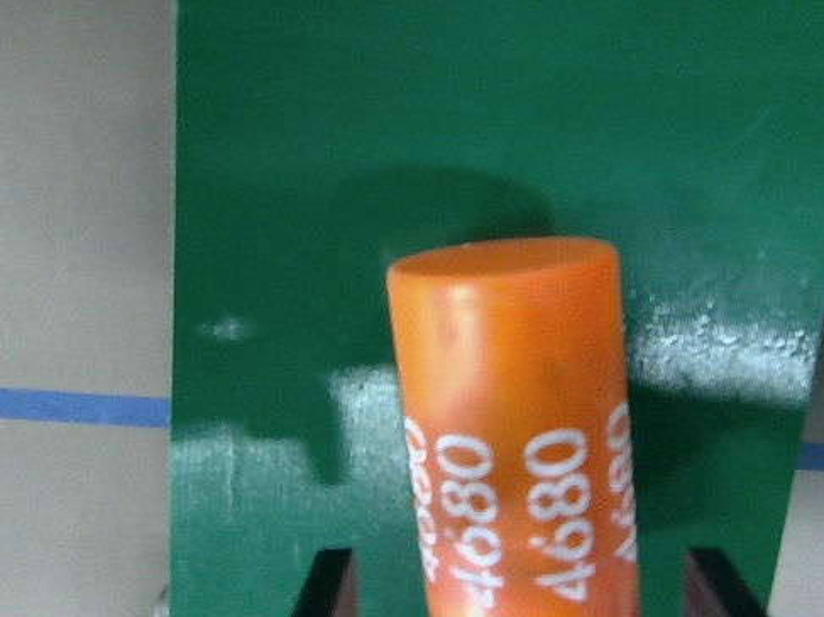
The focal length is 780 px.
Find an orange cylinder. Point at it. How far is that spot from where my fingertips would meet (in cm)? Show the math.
Where the fingertips would meet: pixel (525, 578), depth ≈ 16.0 cm
Orange cylinder: pixel (506, 327), depth ≈ 13.9 cm
Forward = object depth - fingertip depth = 13.9 - 16.0 = -2.1 cm
Right of the fingertips ≈ -0.5 cm
Down from the fingertips ≈ -5.2 cm
Distance = sqrt(forward^2 + right^2 + down^2) = sqrt((-2.1)^2 + (-0.5)^2 + (-5.2)^2) = 5.6 cm
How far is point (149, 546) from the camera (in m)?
0.261
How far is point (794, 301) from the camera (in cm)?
18.1
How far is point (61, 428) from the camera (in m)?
0.250
